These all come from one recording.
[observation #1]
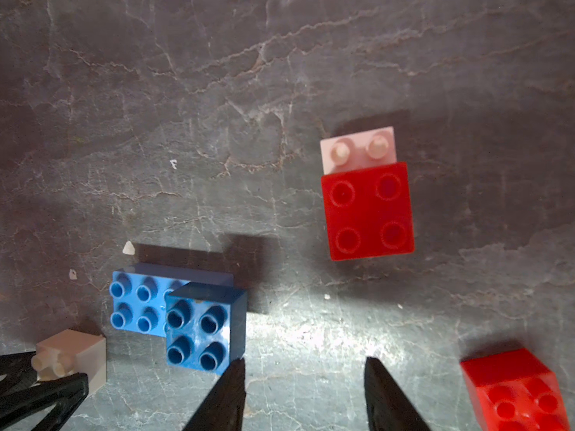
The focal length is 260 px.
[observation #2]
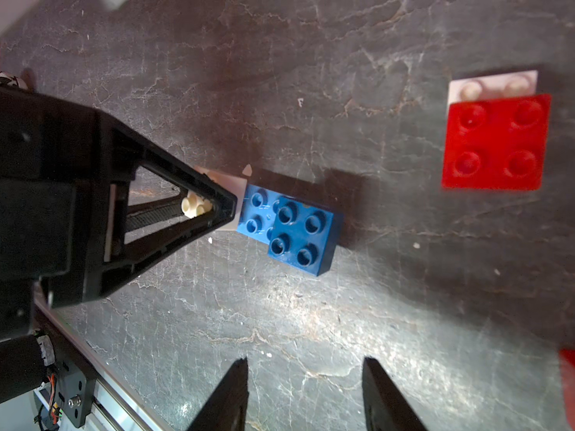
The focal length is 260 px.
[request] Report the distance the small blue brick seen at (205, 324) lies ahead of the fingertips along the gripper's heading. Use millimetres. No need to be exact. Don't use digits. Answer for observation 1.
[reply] Twenty-two millimetres
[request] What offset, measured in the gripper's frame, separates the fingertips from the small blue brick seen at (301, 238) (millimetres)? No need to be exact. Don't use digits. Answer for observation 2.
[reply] Left one millimetre, then up twenty-three millimetres, then forward fifty-six millimetres
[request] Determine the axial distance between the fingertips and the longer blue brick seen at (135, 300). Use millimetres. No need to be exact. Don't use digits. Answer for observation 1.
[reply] Forty-nine millimetres
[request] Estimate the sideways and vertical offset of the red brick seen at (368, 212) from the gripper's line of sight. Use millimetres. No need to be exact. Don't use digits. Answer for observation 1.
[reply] Right twenty-four millimetres, then up forty-nine millimetres
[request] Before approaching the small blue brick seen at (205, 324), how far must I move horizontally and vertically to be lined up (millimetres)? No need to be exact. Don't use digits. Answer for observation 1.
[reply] Left forty-three millimetres, then up two millimetres
